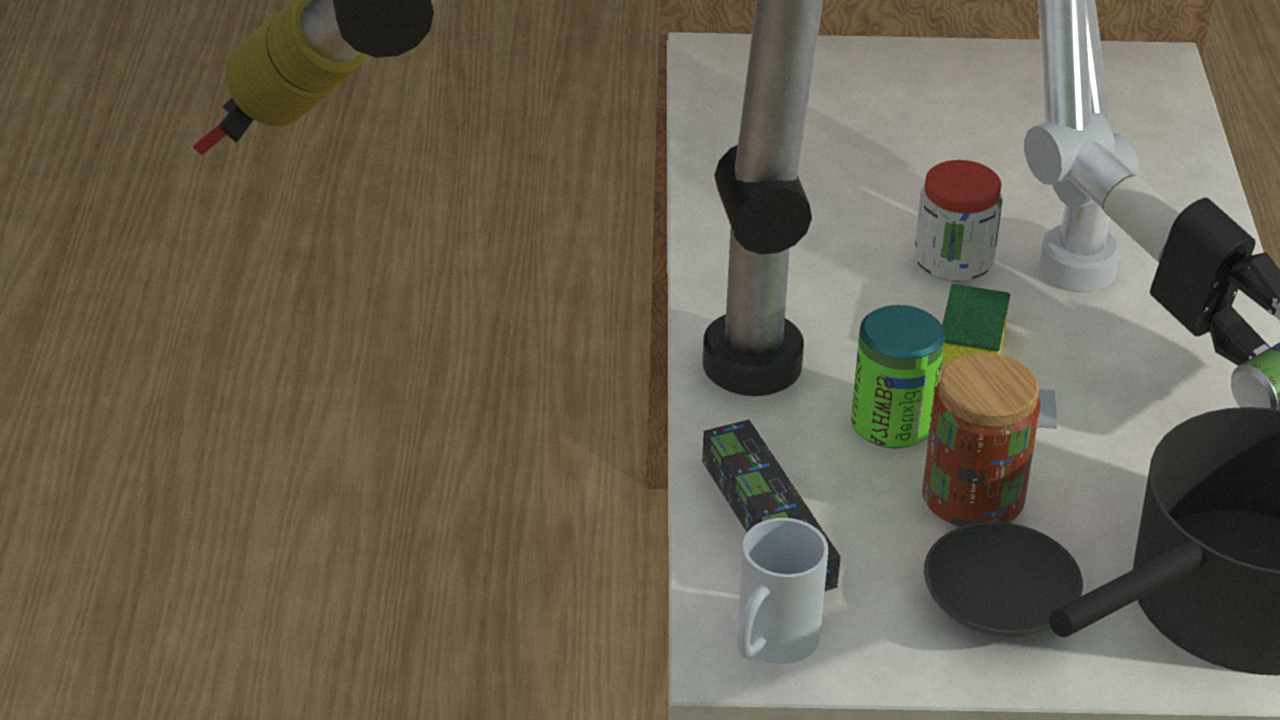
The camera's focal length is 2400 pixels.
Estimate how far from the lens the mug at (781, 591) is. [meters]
1.87 m
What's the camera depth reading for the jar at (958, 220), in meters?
2.26 m
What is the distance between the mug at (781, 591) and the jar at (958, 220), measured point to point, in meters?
0.54 m
